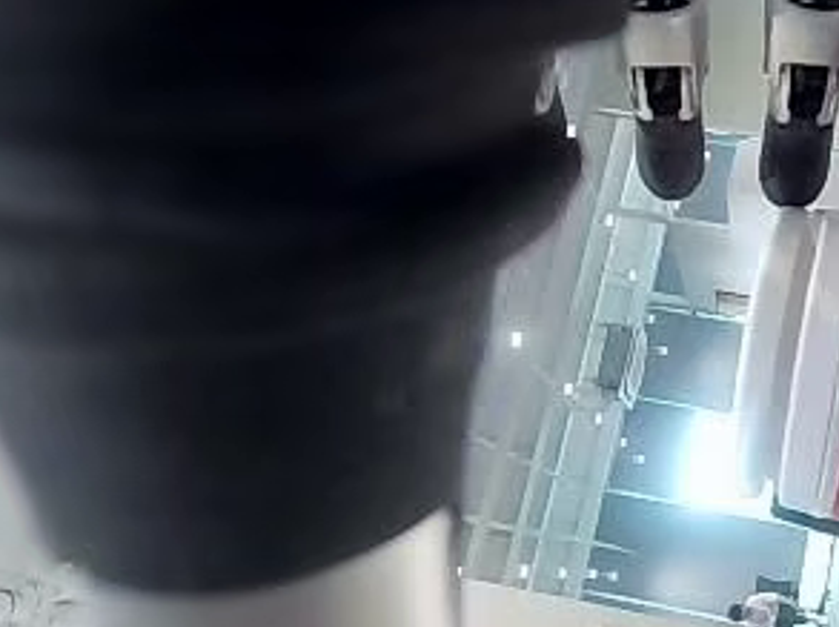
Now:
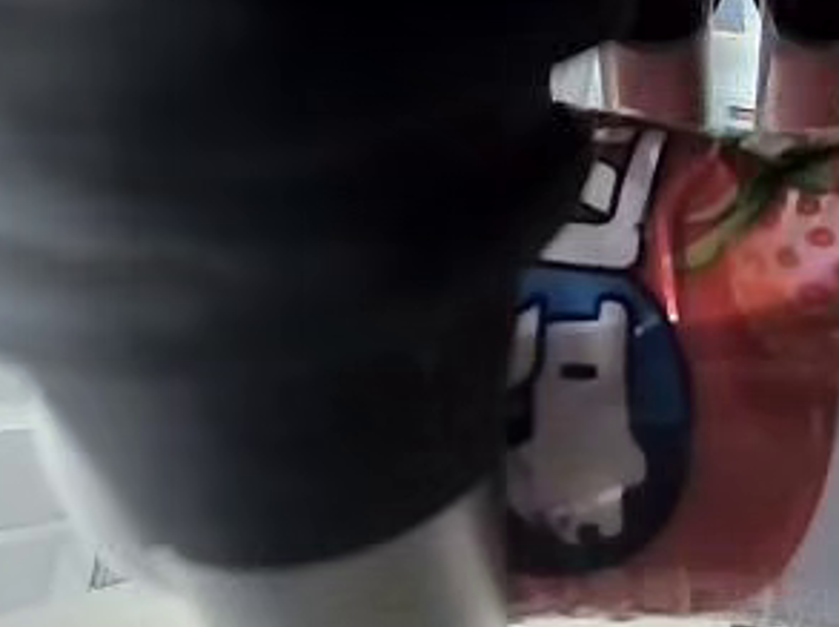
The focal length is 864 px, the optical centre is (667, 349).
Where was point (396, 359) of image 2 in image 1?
on the gripper
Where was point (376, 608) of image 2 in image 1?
on the gripper
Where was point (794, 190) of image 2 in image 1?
moved
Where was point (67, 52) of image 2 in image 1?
on the gripper
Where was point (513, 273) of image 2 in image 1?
on the gripper
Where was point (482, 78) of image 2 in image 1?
on the gripper
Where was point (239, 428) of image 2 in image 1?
on the gripper
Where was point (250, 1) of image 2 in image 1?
on the gripper
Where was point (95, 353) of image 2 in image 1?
on the gripper
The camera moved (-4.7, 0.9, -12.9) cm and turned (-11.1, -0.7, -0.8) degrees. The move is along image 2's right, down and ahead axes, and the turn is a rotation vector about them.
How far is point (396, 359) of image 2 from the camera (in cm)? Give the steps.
Same point in image 1: it moves with the camera, so can't triangulate
Depth by eye: about 5.8 cm
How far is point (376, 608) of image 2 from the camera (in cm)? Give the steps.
Same point in image 1: it moves with the camera, so can't triangulate
Depth by eye: about 7.0 cm
